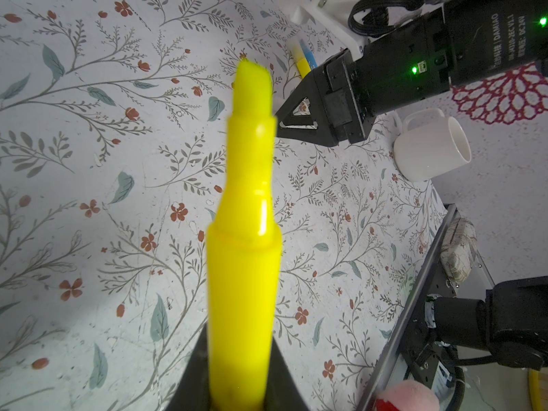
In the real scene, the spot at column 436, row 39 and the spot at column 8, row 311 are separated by 32.5 cm, point to point.
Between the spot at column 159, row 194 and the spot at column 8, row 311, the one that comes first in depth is the spot at column 8, row 311.
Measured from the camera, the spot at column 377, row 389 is 6.6 cm away.
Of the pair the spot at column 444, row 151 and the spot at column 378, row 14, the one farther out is the spot at column 444, row 151.
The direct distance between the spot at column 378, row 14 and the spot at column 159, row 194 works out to 22.7 cm.
